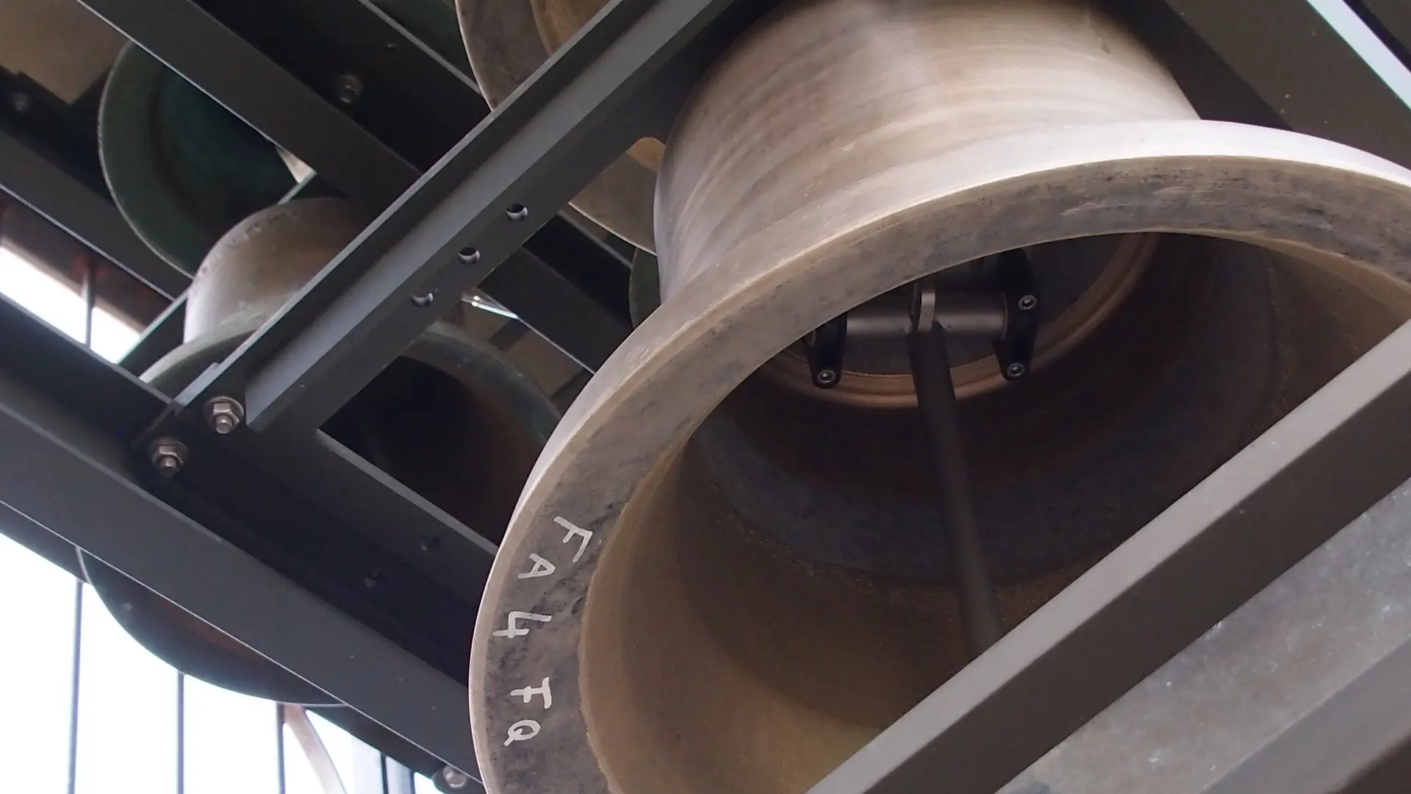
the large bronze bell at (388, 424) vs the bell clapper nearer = bell clapper
